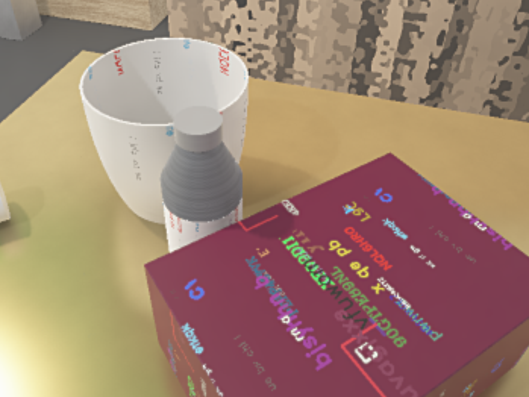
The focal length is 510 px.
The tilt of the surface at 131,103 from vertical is 6°.
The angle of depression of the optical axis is 45°.
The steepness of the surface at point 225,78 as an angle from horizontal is 88°.
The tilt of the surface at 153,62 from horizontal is 89°.
